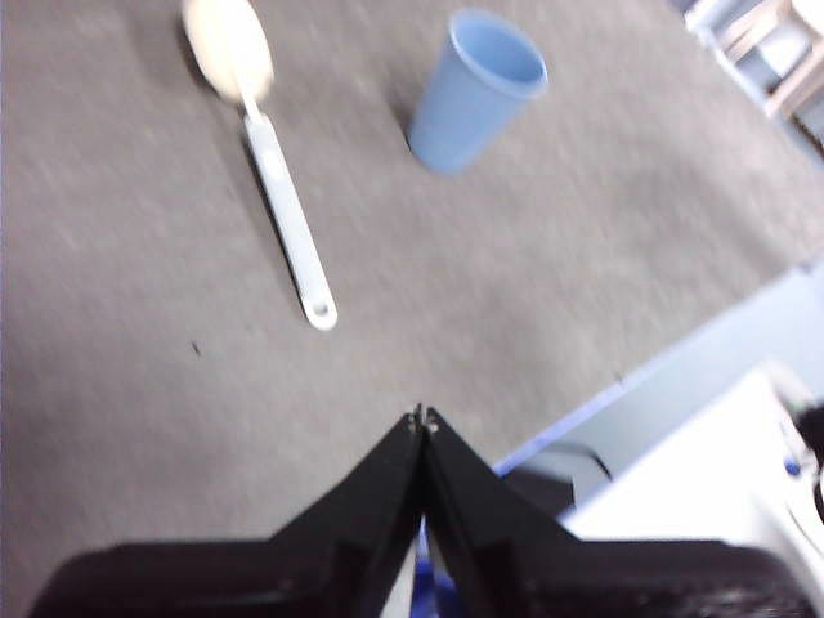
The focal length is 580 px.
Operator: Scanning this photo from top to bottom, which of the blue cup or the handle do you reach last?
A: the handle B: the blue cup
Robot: A
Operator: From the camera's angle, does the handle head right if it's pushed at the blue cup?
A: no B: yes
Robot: B
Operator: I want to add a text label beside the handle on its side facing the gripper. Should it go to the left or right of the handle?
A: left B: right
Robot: B
